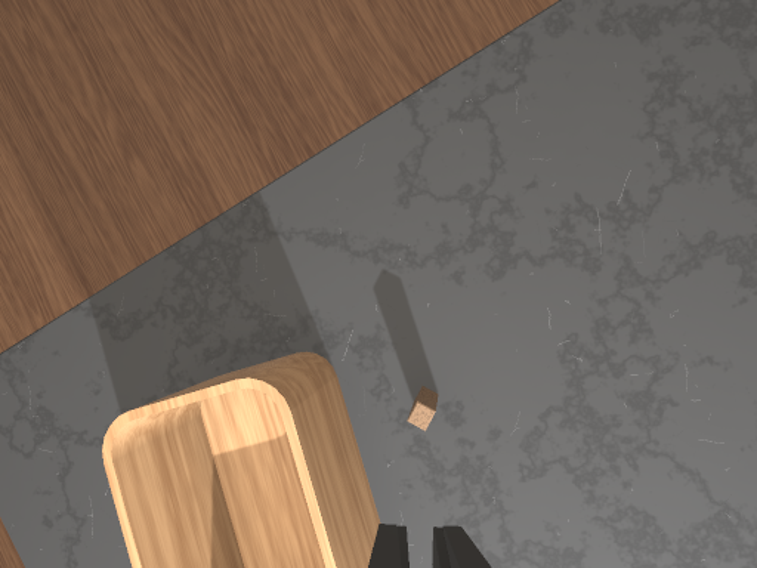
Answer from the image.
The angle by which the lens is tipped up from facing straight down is 8°.
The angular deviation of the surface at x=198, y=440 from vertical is 0°.
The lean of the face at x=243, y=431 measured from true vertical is 90°.
